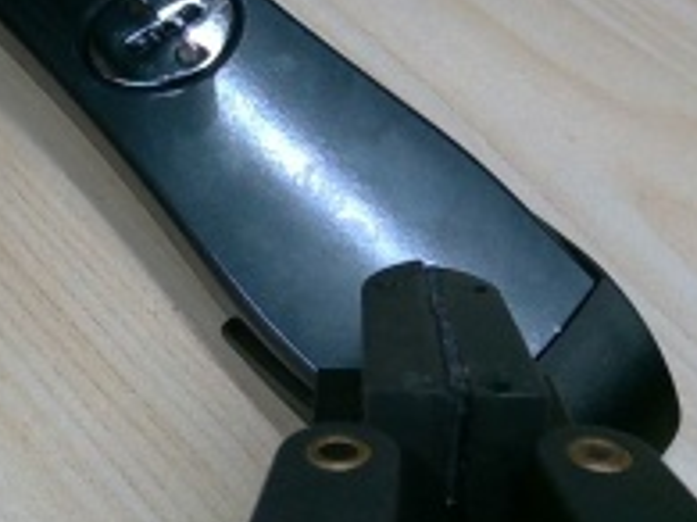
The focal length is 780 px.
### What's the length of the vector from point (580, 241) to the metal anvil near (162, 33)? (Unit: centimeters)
Straight line: 8.3 centimeters.

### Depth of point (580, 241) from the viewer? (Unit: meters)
Somewhere near 0.142 meters.

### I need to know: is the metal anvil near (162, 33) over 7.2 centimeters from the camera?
Yes

